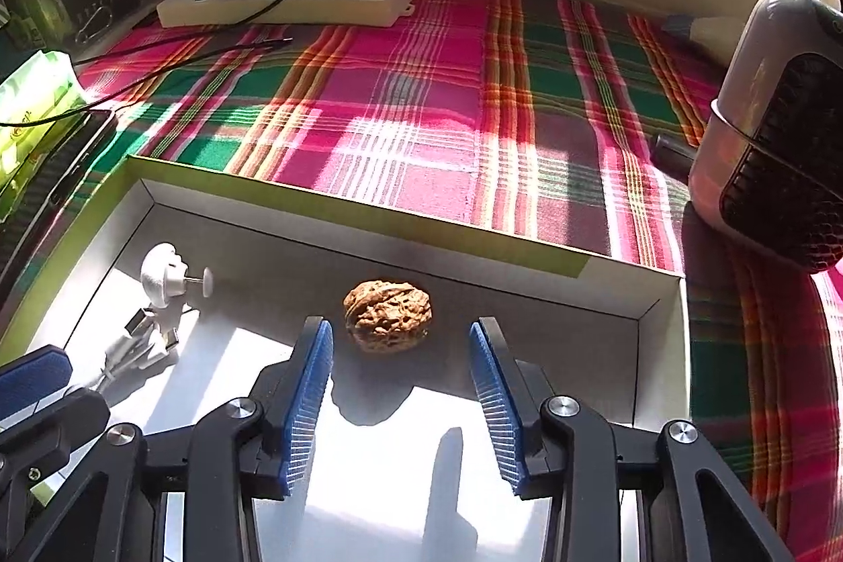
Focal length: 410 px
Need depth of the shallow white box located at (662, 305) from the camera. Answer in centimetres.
Seen from the camera, the shallow white box located at (662, 305) lies at a depth of 12.5 centimetres.
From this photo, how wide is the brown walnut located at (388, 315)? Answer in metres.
The span of the brown walnut located at (388, 315) from edge to edge is 0.029 metres.
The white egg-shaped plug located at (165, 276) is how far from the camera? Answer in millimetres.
The white egg-shaped plug located at (165, 276) is at a depth of 144 millimetres.
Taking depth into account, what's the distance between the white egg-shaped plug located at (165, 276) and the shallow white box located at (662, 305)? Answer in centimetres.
The Euclidean distance from the white egg-shaped plug located at (165, 276) to the shallow white box located at (662, 305) measures 18.8 centimetres.
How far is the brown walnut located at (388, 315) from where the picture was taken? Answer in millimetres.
The camera is separated from the brown walnut located at (388, 315) by 129 millimetres.
